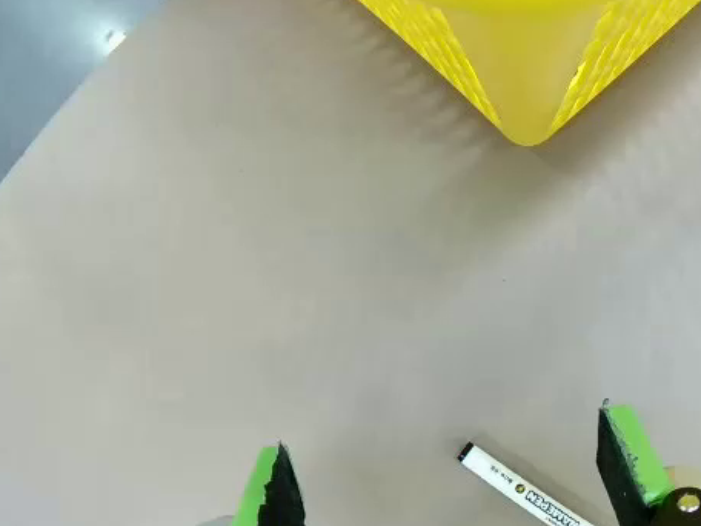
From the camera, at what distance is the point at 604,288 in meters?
0.225

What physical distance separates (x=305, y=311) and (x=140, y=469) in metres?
0.134

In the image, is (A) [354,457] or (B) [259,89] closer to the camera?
(A) [354,457]

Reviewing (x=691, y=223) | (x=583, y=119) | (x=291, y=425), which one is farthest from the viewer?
(x=291, y=425)

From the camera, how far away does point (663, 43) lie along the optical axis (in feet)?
0.748

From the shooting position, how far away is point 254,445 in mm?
263

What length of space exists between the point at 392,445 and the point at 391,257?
8.6 centimetres

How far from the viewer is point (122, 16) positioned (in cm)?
154.2

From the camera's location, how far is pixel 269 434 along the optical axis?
261 millimetres

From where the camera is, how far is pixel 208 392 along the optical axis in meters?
0.274

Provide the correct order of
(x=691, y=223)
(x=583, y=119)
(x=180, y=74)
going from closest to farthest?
(x=691, y=223), (x=583, y=119), (x=180, y=74)

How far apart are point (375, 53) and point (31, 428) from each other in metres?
0.310

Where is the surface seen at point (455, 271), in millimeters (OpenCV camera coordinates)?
(47, 4, 245)

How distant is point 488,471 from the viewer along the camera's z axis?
225 millimetres

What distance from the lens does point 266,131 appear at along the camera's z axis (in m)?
0.283

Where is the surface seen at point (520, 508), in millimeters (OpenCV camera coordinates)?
(74, 110, 223)

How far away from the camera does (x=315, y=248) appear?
0.874 feet

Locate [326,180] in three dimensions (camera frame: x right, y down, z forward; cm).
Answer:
(-1.2, -4.0, 26.9)

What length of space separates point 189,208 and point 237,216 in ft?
0.100

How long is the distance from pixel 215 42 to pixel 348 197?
0.131 m

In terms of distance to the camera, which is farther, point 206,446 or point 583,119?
point 206,446

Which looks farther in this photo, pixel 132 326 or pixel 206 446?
pixel 132 326

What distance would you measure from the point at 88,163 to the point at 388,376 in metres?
0.225
